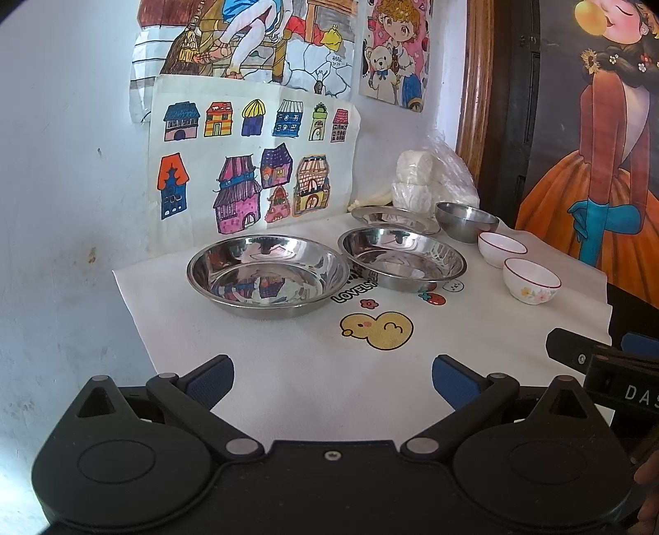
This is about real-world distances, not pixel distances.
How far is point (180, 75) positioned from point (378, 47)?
39.9cm

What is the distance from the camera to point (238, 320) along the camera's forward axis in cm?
26.7

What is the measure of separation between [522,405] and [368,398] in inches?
5.53

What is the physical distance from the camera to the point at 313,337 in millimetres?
259

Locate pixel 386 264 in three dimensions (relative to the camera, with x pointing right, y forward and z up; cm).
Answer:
(6.7, 38.3, 2.3)

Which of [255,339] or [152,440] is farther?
[255,339]

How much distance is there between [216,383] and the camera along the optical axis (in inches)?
4.44

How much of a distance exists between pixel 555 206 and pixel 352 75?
71.6cm

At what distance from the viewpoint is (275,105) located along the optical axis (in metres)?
0.380

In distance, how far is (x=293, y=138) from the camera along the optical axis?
0.436 m

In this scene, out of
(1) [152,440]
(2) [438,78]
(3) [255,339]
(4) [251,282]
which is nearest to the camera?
(1) [152,440]

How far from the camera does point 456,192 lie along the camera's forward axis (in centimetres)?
57.5

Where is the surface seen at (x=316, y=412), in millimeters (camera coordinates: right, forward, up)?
(-10, 190, -84)

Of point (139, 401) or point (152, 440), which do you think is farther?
point (139, 401)

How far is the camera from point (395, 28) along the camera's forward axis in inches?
18.47

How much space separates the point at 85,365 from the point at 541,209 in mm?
1145

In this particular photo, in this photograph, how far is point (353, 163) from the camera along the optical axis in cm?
55.8

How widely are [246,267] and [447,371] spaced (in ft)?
0.879

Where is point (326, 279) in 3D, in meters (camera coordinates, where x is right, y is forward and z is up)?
(-0.006, 0.324, 0.004)

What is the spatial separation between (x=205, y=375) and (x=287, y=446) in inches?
2.34

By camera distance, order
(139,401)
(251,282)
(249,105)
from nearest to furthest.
(139,401) < (251,282) < (249,105)

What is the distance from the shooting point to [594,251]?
0.679 metres
